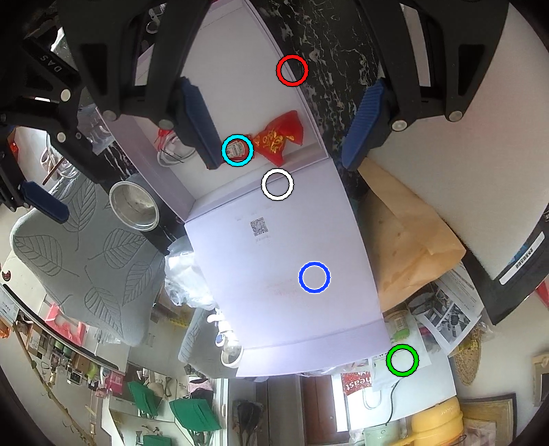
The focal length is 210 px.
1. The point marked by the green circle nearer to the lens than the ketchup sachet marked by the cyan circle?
No.
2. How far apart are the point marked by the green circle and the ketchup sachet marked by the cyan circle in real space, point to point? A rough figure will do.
Roughly 58 cm.
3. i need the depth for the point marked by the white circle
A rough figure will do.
It's roughly 25 cm from the lens.
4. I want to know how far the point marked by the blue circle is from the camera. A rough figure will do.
Depth: 26 cm.
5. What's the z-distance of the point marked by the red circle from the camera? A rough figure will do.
21 cm from the camera.
